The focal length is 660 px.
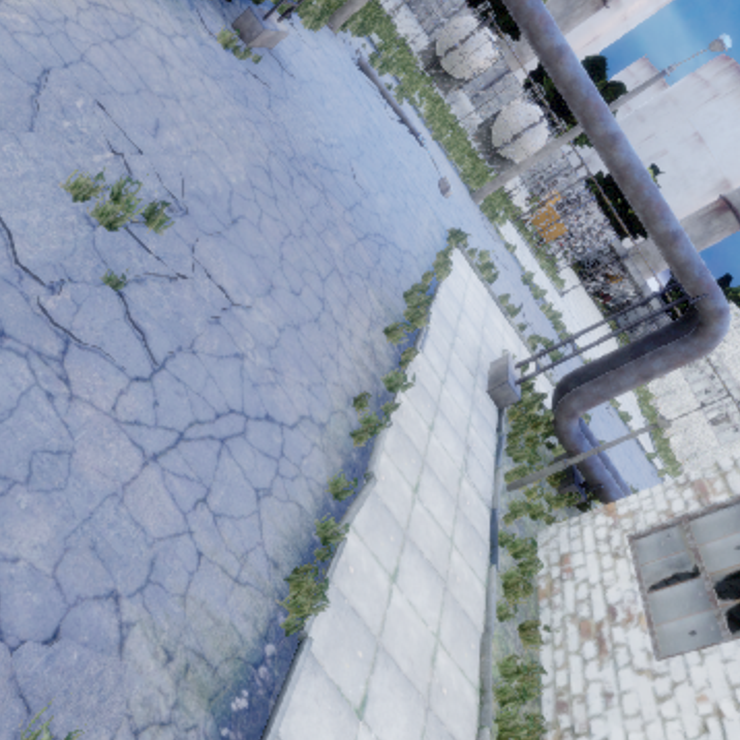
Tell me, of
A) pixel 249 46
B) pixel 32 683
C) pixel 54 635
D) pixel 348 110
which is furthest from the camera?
pixel 348 110

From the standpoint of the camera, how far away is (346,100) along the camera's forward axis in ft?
63.4

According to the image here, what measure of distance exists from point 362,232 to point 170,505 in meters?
9.68

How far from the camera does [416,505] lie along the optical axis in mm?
10333

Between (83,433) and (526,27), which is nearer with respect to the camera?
(83,433)

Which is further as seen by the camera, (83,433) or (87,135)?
(87,135)

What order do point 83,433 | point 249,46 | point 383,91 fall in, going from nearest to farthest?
1. point 83,433
2. point 249,46
3. point 383,91

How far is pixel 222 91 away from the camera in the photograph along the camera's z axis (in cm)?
1182

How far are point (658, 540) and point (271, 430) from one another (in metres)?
9.06

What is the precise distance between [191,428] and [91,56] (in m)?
5.62

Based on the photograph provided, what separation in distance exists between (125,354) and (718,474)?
10.8 meters

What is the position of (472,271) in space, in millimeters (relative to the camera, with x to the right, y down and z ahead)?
(3263, -3272, 21879)

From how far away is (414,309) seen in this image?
14.1 m

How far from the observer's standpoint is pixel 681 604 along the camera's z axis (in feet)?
46.1

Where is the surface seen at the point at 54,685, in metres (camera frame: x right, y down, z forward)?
(-2.15, 2.13, 4.43)

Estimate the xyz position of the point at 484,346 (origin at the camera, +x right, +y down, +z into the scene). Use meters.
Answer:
(3.06, -0.70, 18.45)

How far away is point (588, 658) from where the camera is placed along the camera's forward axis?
10.9m

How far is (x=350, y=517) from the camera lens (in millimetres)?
8325

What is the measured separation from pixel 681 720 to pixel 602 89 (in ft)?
184

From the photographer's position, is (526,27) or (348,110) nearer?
(526,27)

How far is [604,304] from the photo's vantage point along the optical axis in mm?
54369

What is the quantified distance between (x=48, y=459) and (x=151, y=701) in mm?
2024

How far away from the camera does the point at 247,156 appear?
37.3ft
